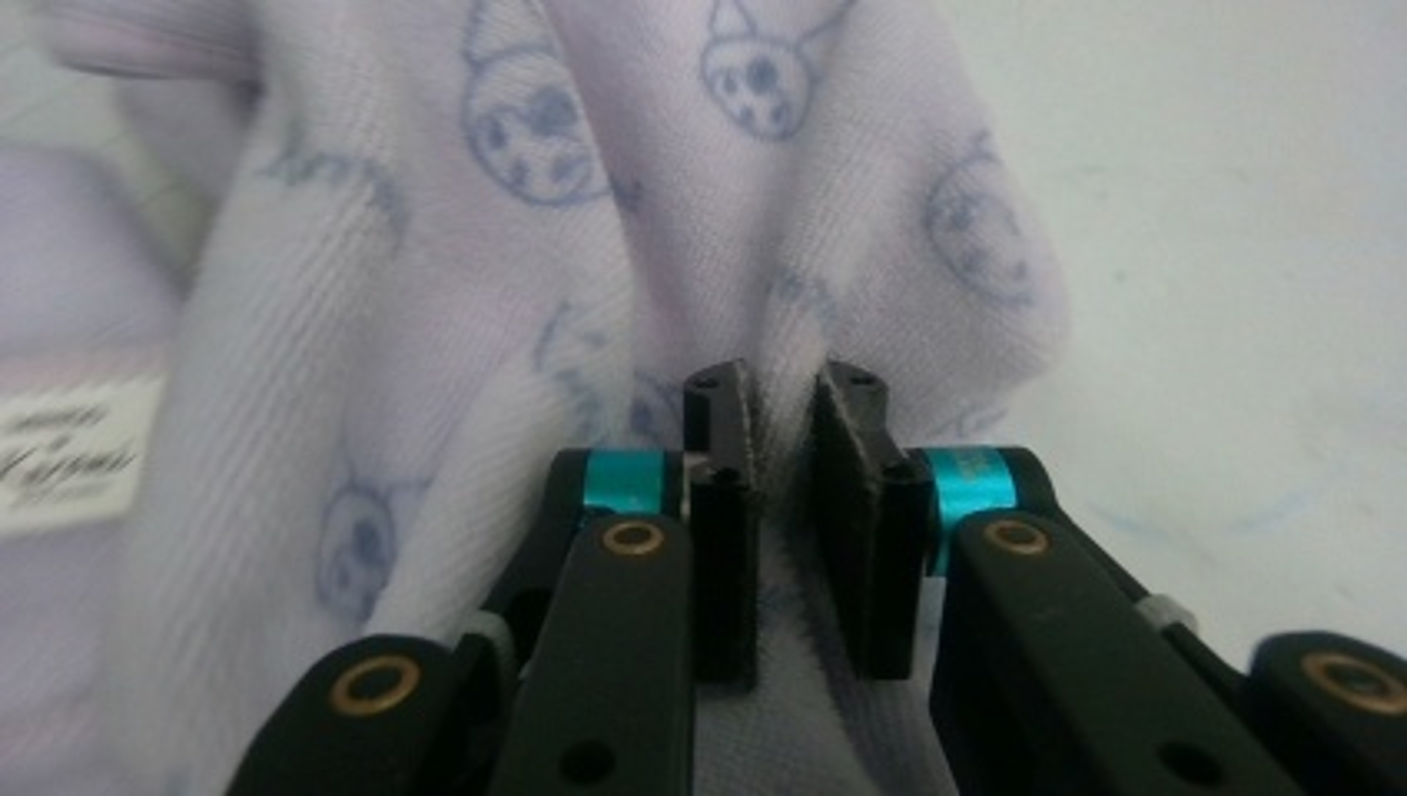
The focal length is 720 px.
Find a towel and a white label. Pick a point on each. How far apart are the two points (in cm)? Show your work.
Towel: pixel (499, 213), depth ≈ 11.8 cm
White label: pixel (68, 452), depth ≈ 10.9 cm
Gap in the image plane ≈ 7.4 cm
Depth gap = 11.8 − 10.9 = 0.9 cm
Distance = √(gap in the image plane² + depth gap²) = √(7.4² + 0.9²) = 7.5 cm
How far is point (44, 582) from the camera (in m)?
0.10
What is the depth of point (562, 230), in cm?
11.9
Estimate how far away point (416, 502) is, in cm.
10.0
